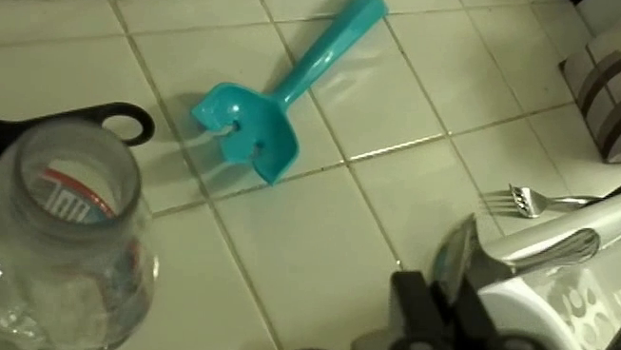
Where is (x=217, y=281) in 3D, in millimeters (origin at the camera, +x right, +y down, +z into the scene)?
(-50, 58, 370)

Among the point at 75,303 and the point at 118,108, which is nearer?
the point at 75,303

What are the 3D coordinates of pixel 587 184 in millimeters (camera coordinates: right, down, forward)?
(243, 9, 616)

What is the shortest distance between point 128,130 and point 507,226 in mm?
304

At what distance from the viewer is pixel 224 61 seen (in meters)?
0.450

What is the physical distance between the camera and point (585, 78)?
65.9 centimetres

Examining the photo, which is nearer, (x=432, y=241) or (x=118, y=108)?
(x=118, y=108)

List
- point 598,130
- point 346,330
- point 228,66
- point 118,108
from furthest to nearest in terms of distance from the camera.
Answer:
point 598,130
point 228,66
point 346,330
point 118,108

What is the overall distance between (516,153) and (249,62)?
0.246m

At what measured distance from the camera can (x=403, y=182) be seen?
48.6 centimetres

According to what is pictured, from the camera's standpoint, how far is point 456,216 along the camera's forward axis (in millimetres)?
501

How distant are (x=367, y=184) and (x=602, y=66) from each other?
30.5 cm

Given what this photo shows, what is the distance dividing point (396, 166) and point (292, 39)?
114mm

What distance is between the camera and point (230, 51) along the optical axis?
1.497 feet

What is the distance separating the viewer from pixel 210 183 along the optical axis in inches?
15.71

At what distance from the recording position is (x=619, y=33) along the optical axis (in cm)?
62.6

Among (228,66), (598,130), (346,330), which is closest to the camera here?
(346,330)

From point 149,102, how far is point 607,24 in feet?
1.750

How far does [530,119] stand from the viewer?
613 mm

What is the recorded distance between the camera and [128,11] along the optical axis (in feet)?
1.397

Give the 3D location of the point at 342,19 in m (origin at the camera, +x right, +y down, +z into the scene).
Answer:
(0.023, -0.109, 0.505)

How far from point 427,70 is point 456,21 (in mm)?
84

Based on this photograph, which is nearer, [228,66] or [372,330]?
[372,330]
